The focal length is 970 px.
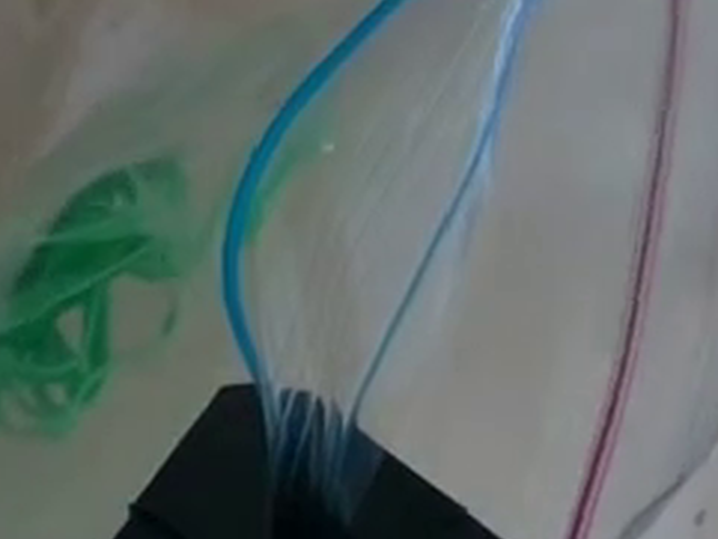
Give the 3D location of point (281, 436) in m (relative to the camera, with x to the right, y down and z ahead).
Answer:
(-0.008, 0.016, 0.091)

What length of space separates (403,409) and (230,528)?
0.23m

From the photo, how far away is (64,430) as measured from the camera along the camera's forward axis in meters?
0.24

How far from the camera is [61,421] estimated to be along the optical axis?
0.24 m

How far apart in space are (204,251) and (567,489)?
16.0 cm

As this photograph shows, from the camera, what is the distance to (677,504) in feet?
1.24

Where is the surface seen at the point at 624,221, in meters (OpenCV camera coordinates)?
(0.090, -0.017, 0.363)

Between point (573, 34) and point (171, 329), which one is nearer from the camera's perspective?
point (171, 329)

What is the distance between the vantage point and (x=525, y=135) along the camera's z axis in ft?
1.10

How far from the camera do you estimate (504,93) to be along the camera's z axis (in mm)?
331

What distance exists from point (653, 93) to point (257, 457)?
318 millimetres

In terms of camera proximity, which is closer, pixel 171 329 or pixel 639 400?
pixel 171 329

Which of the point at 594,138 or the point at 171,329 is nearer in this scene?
the point at 171,329

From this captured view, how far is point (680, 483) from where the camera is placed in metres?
0.38

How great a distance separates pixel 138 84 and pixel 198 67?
19 millimetres

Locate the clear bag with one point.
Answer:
(516, 239)

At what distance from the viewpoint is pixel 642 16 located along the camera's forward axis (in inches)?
14.56

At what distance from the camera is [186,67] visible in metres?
0.26
